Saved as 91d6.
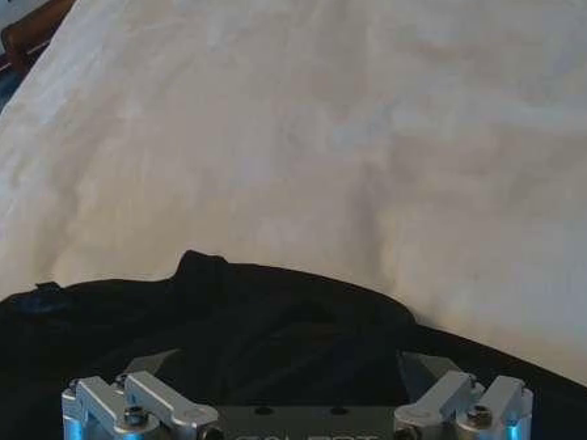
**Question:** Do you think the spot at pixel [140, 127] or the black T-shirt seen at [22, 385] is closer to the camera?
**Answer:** The black T-shirt seen at [22, 385]

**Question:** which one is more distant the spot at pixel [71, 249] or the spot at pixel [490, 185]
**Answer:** The spot at pixel [71, 249]

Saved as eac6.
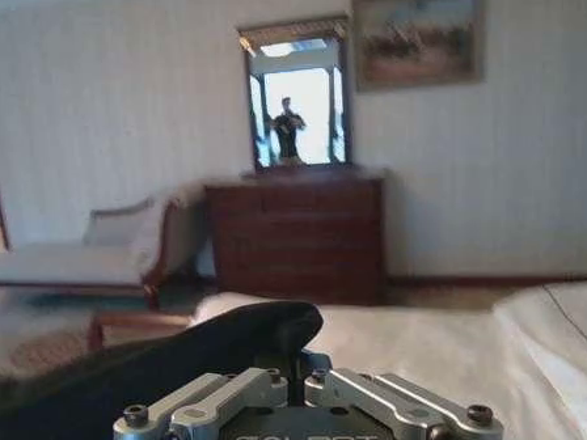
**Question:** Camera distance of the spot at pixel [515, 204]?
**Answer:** Roughly 343.8 cm

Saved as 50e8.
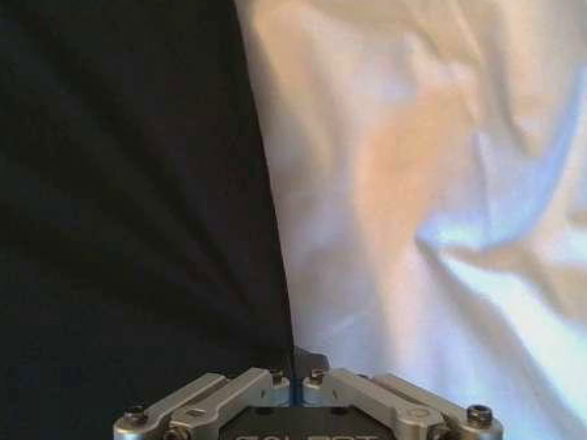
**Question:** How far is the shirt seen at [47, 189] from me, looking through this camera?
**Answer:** Roughly 27.9 cm

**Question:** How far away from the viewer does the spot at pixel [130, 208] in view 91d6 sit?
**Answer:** Roughly 43.6 cm

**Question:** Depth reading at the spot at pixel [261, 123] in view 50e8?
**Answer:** Roughly 29.3 cm

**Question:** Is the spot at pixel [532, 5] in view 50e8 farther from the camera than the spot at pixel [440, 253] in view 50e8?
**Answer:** Yes

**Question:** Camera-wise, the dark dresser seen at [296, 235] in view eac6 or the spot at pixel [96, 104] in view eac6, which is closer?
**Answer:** The dark dresser seen at [296, 235] in view eac6

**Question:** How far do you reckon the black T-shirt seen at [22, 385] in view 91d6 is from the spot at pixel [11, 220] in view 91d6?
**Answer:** Roughly 31.5 cm

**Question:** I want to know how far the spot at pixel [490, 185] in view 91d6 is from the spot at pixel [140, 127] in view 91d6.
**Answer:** Roughly 36.3 cm

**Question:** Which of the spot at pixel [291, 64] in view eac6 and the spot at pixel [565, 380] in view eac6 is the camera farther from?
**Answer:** The spot at pixel [291, 64] in view eac6

